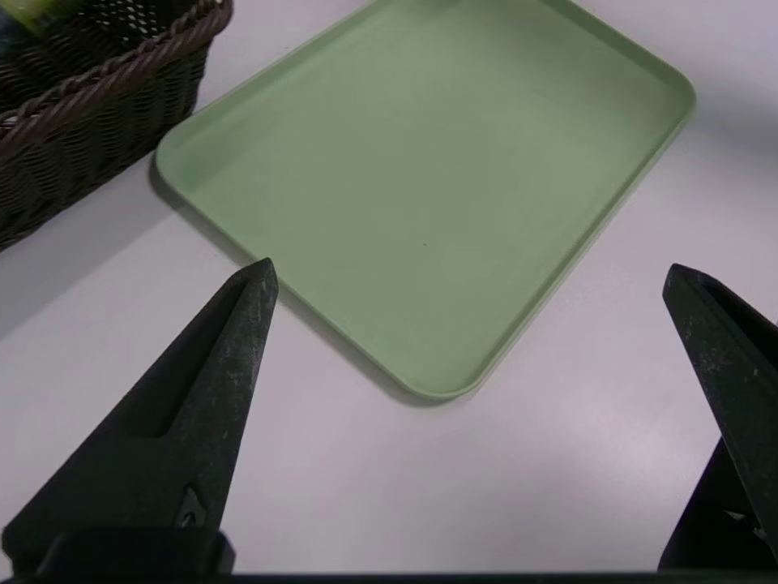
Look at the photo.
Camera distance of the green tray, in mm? 384 mm.
